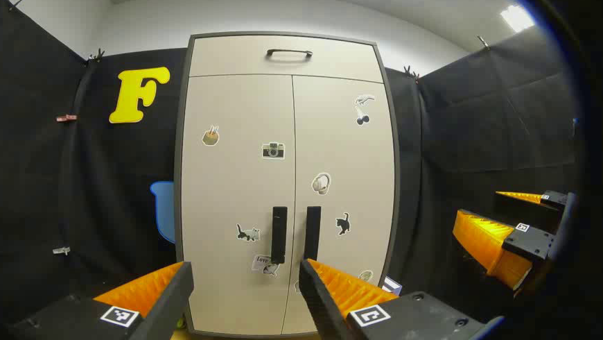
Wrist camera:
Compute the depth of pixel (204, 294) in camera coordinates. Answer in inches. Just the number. 17.7
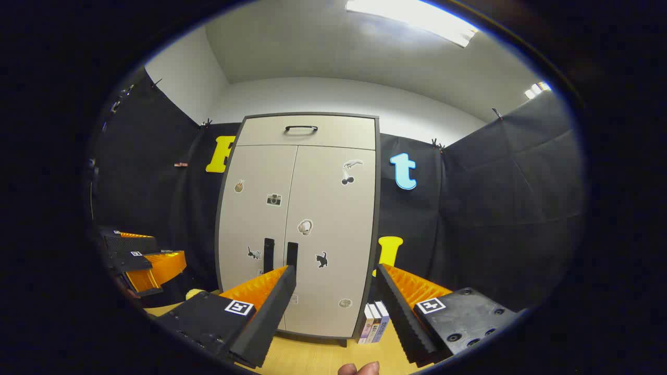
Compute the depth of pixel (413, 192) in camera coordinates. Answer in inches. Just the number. 34.4
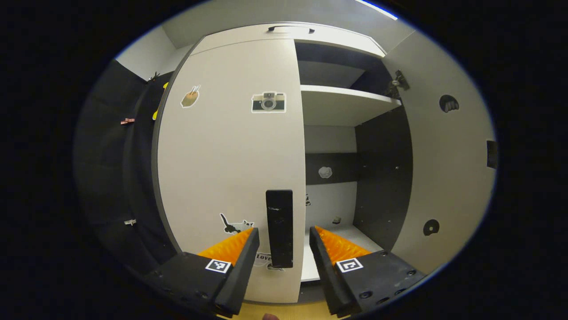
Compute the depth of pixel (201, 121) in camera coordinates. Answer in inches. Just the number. 7.3
